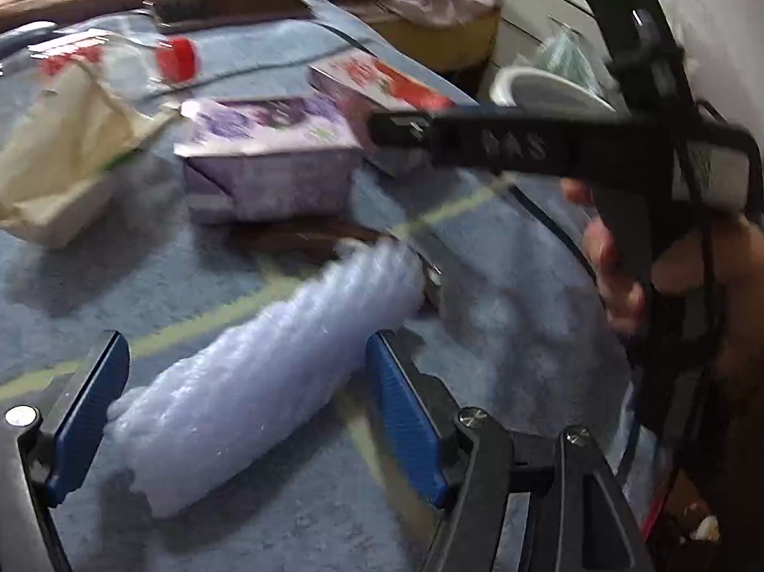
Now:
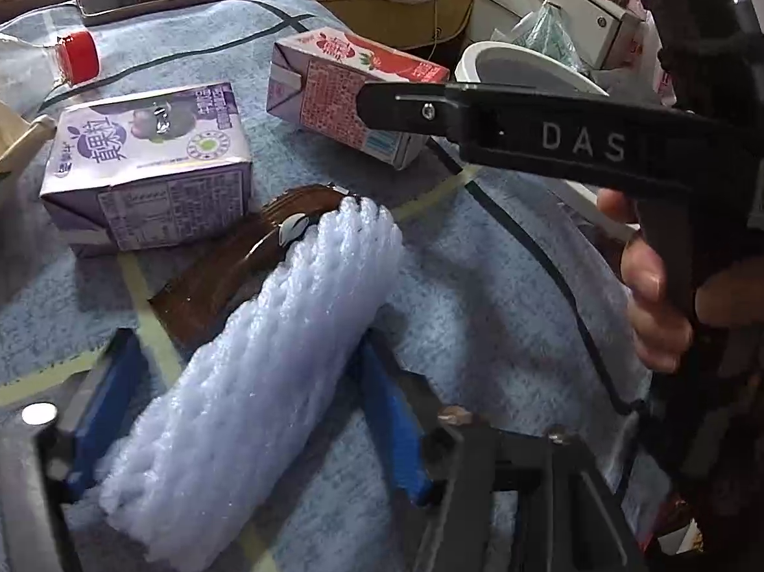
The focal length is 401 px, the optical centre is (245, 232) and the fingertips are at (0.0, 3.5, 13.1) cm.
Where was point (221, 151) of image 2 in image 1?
[335, 138]
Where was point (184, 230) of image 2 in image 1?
[295, 205]
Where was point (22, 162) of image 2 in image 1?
[149, 143]
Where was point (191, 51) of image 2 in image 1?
[272, 64]
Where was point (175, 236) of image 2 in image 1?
[287, 210]
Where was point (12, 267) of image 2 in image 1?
[135, 236]
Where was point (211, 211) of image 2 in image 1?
[321, 189]
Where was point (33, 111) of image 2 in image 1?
[133, 104]
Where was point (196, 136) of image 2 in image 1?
[312, 127]
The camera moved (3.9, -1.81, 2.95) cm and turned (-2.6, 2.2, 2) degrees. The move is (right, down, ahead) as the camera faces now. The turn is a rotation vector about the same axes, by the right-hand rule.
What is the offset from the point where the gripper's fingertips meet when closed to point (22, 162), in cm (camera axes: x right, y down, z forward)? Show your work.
Match in image 1: (149, 143)
Lens distortion: too large to triangulate
Estimated depth: about 13.4 cm
Right of the camera: about -8.5 cm
Down from the camera: about -2.7 cm
Offset = (right, down, depth) - fingertips = (-8.5, -2.7, 13.4) - (0.0, 3.5, 13.1) = (-8.5, -6.2, 0.3) cm
Would closing now pinch that exact spot? no
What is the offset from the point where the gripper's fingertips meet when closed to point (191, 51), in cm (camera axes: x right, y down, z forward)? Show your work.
Match in image 1: (272, 64)
Lens distortion: too large to triangulate
Estimated depth: about 23.9 cm
Right of the camera: about -3.5 cm
Down from the camera: about -11.7 cm
Offset = (right, down, depth) - fingertips = (-3.5, -11.7, 23.9) - (0.0, 3.5, 13.1) = (-3.5, -15.2, 10.8) cm
Would closing now pinch that exact spot? no
